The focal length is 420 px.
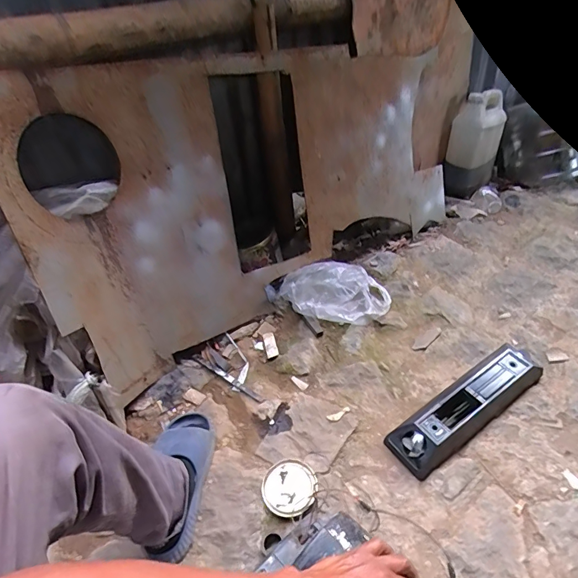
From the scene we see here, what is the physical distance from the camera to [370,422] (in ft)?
2.96

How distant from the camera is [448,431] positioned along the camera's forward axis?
82.2 cm

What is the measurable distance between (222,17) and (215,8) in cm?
2.4

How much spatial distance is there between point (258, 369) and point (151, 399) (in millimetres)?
253

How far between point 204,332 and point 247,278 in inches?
6.77

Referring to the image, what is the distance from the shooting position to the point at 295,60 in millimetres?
976

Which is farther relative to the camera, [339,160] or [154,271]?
[339,160]

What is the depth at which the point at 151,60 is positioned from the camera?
2.563 ft

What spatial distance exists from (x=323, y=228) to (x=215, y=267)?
0.33m

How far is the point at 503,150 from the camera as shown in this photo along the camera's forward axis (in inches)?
61.86

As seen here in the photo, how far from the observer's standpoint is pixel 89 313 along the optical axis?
0.80 metres

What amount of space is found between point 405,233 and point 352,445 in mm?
736

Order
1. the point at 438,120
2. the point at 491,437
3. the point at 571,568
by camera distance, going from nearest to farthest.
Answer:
the point at 571,568
the point at 491,437
the point at 438,120

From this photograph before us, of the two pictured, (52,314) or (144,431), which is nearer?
(52,314)

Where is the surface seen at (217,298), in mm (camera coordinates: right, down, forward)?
(-177, 24, 1034)

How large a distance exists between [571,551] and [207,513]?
0.64 meters

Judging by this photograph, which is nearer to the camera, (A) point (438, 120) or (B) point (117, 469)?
(B) point (117, 469)

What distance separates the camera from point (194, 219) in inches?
36.73

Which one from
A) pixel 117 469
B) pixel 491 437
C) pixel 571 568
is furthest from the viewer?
pixel 491 437

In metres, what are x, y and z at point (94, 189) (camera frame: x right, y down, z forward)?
(-0.351, -0.179, 0.766)

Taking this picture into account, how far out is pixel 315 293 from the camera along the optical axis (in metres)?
1.10

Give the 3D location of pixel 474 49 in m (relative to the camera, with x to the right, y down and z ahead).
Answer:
(0.580, -0.747, 1.351)

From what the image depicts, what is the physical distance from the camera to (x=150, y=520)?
608mm
